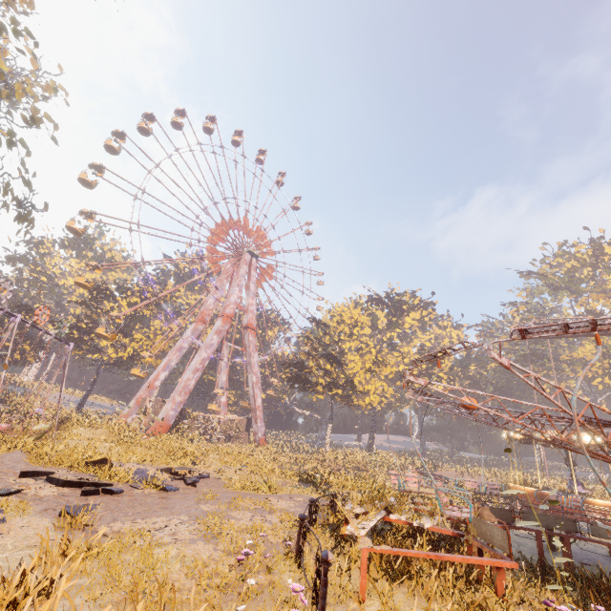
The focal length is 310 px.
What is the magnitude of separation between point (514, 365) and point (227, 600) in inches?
214

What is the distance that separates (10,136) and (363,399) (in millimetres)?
38947

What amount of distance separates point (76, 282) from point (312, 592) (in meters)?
34.9

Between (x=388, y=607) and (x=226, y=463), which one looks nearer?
(x=388, y=607)

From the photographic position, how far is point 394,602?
4582 millimetres

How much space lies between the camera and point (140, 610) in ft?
9.18

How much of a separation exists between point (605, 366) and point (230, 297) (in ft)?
189

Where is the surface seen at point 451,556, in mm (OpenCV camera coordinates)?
(2329, 4009, 4887)

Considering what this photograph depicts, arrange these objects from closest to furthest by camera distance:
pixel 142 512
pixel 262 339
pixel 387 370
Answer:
pixel 142 512 → pixel 387 370 → pixel 262 339

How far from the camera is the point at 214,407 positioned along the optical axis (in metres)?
39.8

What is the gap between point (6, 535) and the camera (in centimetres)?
552

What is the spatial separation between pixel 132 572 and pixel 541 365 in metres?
64.8

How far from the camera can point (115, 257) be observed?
76.6m

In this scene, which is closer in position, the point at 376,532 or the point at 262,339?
the point at 376,532

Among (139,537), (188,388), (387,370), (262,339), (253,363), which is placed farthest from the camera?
(262,339)

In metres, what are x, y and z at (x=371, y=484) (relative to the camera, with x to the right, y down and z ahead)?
(3.55, 9.59, 16.36)

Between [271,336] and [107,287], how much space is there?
40.7 m

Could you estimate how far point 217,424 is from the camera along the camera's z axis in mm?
37500

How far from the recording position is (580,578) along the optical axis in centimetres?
652

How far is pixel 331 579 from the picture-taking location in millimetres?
5047

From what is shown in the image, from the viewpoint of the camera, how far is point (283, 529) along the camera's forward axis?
271 inches

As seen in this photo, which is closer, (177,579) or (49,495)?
(177,579)

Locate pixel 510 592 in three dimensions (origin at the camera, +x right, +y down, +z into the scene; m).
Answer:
(3.55, 4.98, 5.30)
